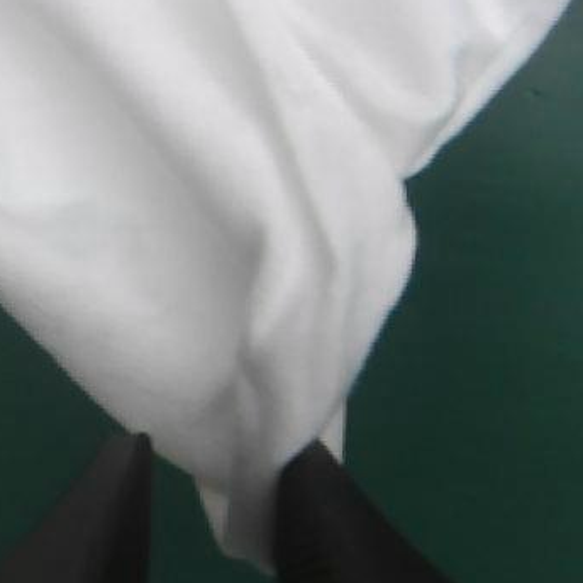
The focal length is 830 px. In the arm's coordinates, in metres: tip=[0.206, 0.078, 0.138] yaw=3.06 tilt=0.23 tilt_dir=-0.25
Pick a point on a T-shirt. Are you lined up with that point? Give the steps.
T-shirt: pixel (88, 165)
Where the gripper would land: (274, 335)
Error right in the image ≈ -0.032 m
Error up in the image ≈ 0.039 m
Image right, in the arm's axes = (cos(yaw), sin(yaw)) = (cos(3.06), sin(3.06)) = (-0.997, 0.082)
Image up, in the arm's axes = (-sin(yaw), cos(yaw)) = (-0.082, -0.997)
Move = error right · image right + error up · image up = -0.032 · (-0.997, 0.082) + 0.039 · (-0.082, -0.997) = (0.029, -0.042) m
New position = tip + move = (0.206, 0.078) + (0.029, -0.042) = (0.235, 0.036) m
Length of the move = √(0.029² + (-0.042)²) = 0.051 m
Lined up (within 0.02 m)? 0.051 ≥ 0.02, so no
